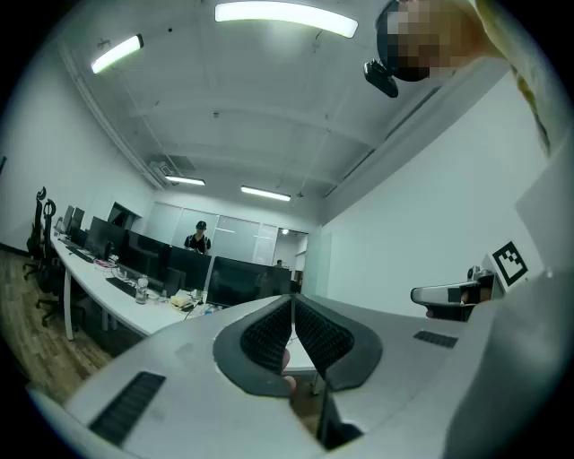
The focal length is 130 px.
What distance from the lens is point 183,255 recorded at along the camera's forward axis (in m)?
1.164

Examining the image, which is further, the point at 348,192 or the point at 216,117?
the point at 348,192

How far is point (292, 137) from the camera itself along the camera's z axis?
2.308 meters

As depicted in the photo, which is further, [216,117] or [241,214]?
[241,214]

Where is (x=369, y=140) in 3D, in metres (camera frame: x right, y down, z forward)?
(1.328, -1.459, 1.834)

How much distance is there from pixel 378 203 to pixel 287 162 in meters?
2.188

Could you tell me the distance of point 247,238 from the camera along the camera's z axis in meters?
3.436

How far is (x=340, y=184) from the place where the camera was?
10.514ft

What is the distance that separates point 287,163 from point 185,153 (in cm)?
262.1

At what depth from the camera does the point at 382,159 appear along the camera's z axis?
1.971 meters

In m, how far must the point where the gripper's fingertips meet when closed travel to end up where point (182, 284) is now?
1.325

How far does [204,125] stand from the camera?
210.3 centimetres

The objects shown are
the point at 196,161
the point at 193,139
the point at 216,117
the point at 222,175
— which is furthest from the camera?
the point at 222,175

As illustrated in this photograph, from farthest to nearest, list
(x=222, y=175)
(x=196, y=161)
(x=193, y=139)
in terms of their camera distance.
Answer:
(x=222, y=175), (x=196, y=161), (x=193, y=139)

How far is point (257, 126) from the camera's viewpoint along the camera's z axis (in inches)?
84.72

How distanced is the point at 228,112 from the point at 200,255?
7.922ft

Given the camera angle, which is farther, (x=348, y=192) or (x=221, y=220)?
(x=221, y=220)

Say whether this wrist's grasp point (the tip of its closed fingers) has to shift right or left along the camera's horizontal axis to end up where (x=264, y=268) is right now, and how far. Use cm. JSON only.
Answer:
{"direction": "left", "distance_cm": 20.1}

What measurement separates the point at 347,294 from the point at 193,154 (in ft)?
14.577

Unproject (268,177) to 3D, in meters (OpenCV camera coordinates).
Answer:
(-0.582, -1.403, 3.660)

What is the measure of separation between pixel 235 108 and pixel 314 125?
4.359ft

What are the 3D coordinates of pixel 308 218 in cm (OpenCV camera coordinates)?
(55.2, -27.5, 393.9)

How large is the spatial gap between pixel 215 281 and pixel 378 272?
175.1 centimetres

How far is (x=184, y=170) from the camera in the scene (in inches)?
137.96

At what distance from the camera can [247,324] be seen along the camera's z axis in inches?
2.44

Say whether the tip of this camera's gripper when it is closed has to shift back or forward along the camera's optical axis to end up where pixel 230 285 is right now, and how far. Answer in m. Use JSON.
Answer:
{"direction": "forward", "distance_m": 0.787}

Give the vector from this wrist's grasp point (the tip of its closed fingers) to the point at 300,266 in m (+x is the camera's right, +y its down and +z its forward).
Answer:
(0.329, 1.084, 3.718)
